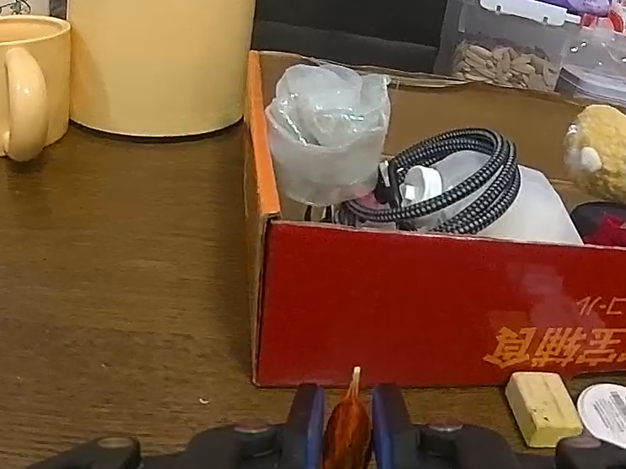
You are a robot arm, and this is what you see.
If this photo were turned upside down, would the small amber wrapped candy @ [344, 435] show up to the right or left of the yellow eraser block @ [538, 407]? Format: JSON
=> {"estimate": "right"}
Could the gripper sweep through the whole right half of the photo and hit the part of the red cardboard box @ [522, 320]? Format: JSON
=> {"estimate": "yes"}
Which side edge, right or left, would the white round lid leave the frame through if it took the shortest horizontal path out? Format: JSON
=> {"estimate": "right"}
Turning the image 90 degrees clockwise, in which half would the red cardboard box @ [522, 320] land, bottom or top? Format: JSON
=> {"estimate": "bottom"}
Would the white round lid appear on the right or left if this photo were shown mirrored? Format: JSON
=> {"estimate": "left"}
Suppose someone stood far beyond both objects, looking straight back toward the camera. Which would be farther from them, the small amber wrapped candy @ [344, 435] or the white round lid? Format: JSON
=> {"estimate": "the small amber wrapped candy"}
